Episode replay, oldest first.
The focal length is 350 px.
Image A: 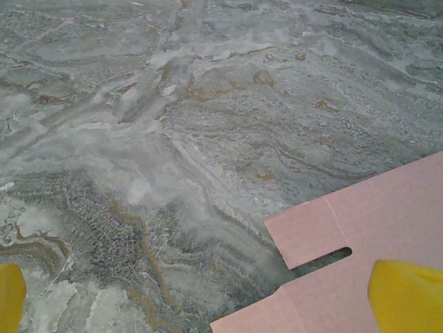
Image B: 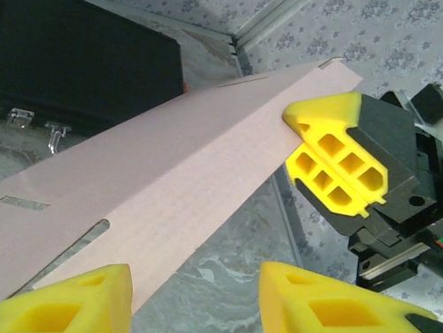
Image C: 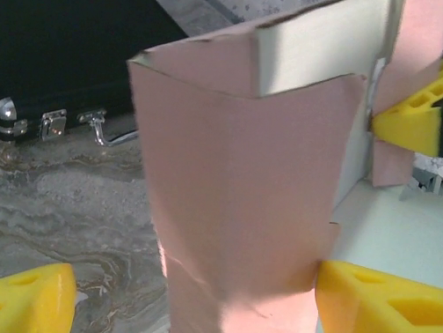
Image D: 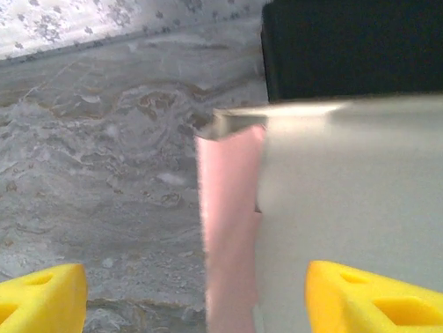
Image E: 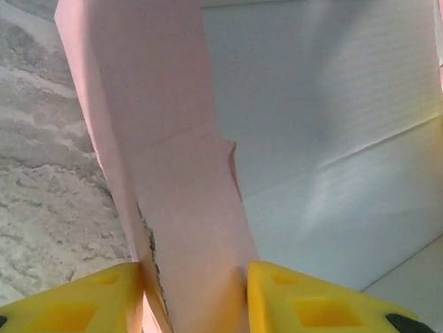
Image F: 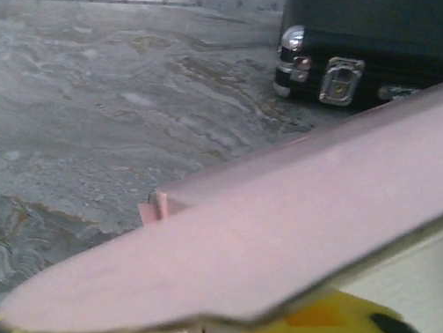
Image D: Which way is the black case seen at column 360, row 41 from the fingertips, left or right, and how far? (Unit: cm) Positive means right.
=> 19.2
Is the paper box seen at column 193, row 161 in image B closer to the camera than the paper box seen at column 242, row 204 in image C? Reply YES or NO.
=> NO
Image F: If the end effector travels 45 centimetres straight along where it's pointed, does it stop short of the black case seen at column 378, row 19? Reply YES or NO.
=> NO
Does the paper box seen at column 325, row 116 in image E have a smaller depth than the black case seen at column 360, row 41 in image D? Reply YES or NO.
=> YES
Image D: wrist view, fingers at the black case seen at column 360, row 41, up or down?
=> up
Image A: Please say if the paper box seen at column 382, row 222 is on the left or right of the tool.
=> right
